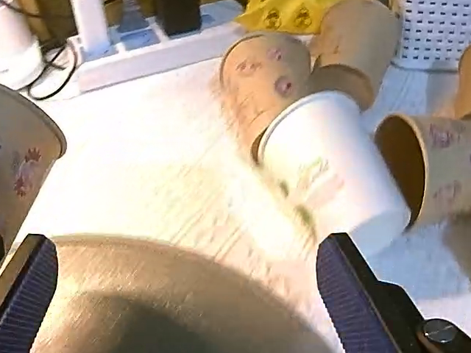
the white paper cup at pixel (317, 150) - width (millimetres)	55
